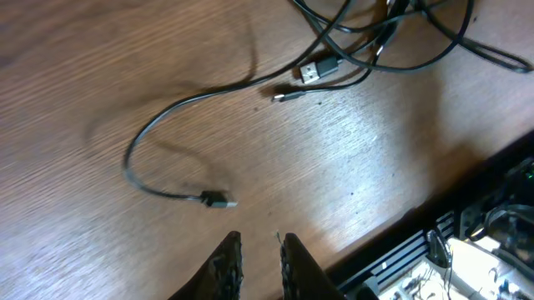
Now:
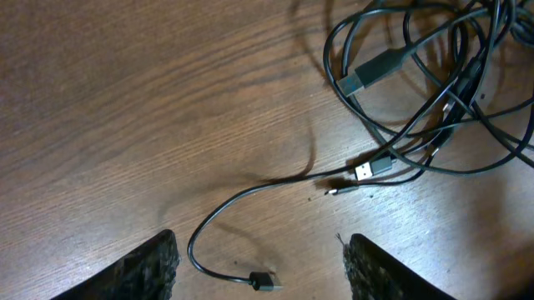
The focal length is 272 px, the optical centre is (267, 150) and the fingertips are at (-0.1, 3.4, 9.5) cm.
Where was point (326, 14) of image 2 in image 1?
out of view
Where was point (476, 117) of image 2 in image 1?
[418, 8]
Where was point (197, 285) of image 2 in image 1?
[147, 212]
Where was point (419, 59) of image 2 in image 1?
out of view
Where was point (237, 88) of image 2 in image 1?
out of view
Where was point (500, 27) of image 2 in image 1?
out of view
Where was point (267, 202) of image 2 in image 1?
[211, 114]
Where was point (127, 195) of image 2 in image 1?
[38, 115]
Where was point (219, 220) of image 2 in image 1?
[160, 138]
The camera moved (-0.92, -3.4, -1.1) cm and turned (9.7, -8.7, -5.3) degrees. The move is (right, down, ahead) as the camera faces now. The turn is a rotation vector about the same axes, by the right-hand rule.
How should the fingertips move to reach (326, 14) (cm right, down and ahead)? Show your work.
Same point in image 1: out of view, so can't triangulate
Depth by eye: about 17.4 cm
Right of the camera = (x - centre x) * depth / focal length = (326 - 267) * 17.4 / 272 = 3.8 cm
Down from the camera = (y - centre y) * depth / focal length = (14 - 150) * 17.4 / 272 = -8.7 cm
From the fingertips = (right, down, depth) - fingertips = (3.8, -8.7, 17.4) - (-0.1, 3.4, 9.5) = (3.9, -12.1, 7.9) cm
If I closed now, would that point be between the fingertips? no
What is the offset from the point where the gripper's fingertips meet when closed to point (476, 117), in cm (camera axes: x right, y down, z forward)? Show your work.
Same point in image 1: (418, 8)
Lens distortion: small
Corrected for the turn = (418, 8) rotated by (-9.7, 8.7, 5.3) degrees = (475, 68)
Disparity in y = 68 - 117 = -49 px
Pixels from centre = 68 - 150 = -82 px
Depth = (focal length * move down - pixels from centre * move ahead) / disparity = (272 * (-3.4) - (-82) * (-1.1)) / (-49) = (-924.8 - 90.2) / (-49) = -1015 / (-49) = 20.7 cm
Right of the camera: about 16.1 cm
Down from the camera: about -2.5 cm
From the fingertips = (right, down, depth) - fingertips = (16.1, -2.5, 20.7) - (-0.1, 3.4, 9.5) = (16.2, -5.9, 11.2) cm
If I closed now, would that point be between the fingertips? no
